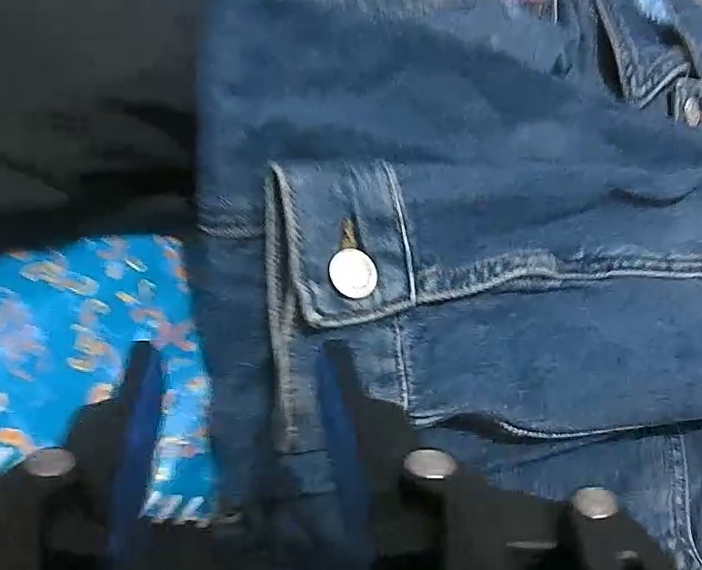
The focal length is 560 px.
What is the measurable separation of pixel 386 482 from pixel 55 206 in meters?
0.171

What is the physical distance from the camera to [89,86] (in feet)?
0.571

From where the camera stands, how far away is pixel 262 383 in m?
0.188

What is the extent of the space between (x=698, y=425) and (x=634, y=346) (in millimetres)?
47

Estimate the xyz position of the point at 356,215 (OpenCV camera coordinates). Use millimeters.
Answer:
(2, -24, 188)

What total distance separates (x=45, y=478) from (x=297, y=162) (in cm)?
13.8

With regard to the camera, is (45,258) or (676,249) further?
(676,249)

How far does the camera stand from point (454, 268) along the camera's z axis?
20.1cm

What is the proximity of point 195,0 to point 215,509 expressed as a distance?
20.4 cm

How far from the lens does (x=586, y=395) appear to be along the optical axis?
0.191m

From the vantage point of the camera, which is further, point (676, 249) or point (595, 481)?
point (676, 249)

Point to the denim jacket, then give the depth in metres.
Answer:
(559, 195), 0.222 metres

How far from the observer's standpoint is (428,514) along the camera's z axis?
0.252 feet

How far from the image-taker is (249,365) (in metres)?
0.192

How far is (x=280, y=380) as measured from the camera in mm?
178

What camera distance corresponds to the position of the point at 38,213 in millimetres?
190

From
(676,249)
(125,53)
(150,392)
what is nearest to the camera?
(150,392)

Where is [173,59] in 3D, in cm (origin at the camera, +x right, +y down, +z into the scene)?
(-6.2, -8.0, 18.0)

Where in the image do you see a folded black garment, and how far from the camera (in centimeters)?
(67,40), 17.5 centimeters
